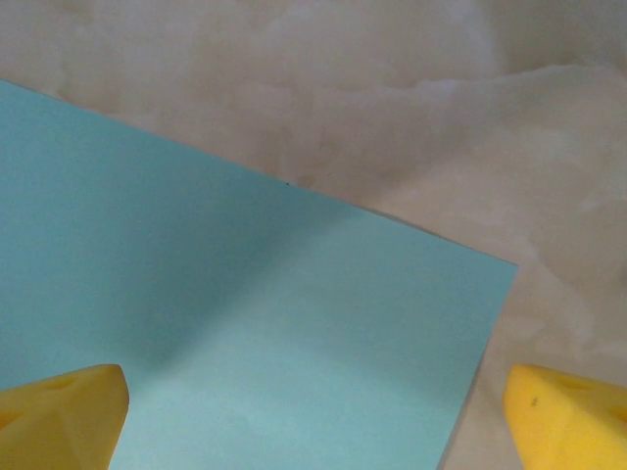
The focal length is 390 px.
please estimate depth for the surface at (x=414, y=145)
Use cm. 10.4 cm
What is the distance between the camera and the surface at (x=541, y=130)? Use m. 0.101 m
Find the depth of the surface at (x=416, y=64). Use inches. 4.0 in
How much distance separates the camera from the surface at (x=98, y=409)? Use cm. 8.3 cm
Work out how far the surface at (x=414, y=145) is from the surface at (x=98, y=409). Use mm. 99 mm
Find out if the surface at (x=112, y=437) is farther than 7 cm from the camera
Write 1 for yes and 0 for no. 1
